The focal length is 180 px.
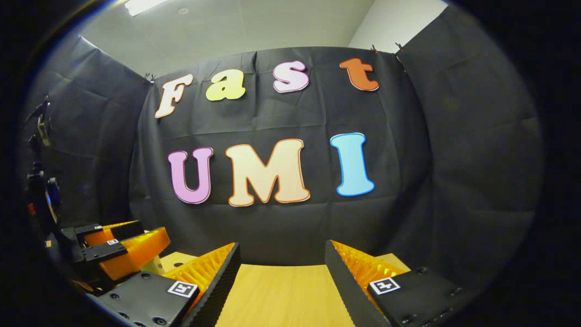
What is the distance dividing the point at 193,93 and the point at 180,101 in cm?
9.9

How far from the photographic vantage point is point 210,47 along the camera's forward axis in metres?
1.14

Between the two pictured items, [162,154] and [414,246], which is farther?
[162,154]

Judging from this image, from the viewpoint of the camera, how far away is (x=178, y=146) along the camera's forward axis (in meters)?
0.79

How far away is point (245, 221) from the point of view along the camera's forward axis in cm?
69.6

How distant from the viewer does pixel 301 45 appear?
1.07m

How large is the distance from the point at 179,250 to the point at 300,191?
0.72 metres

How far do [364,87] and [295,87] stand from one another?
368 mm

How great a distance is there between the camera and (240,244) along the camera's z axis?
68.7cm

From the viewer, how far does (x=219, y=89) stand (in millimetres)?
862

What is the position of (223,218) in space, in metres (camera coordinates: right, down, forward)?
(-0.287, 0.266, 0.705)

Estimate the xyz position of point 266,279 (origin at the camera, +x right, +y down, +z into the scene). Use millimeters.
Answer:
(-86, 496, 549)

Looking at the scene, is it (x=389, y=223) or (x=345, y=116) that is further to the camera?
(x=345, y=116)

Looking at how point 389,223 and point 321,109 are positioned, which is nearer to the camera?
point 389,223

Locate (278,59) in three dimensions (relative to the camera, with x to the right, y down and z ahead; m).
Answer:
(-0.056, -0.702, 0.911)

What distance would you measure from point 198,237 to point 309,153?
2.207 ft

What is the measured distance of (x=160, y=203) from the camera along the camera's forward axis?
729mm

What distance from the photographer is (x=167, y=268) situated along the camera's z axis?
0.52 meters

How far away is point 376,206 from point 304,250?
361mm

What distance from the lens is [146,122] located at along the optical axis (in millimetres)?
818

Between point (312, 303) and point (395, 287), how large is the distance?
522 millimetres
